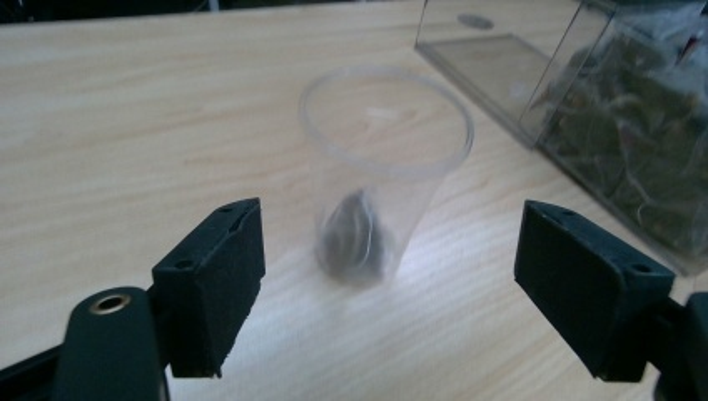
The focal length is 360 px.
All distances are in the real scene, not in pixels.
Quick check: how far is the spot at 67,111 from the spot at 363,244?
25.0 centimeters

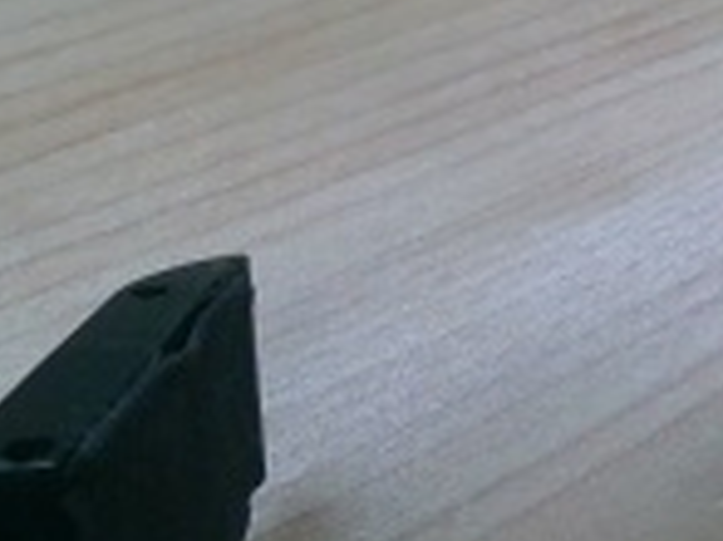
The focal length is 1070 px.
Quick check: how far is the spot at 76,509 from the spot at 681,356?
7.6 centimeters

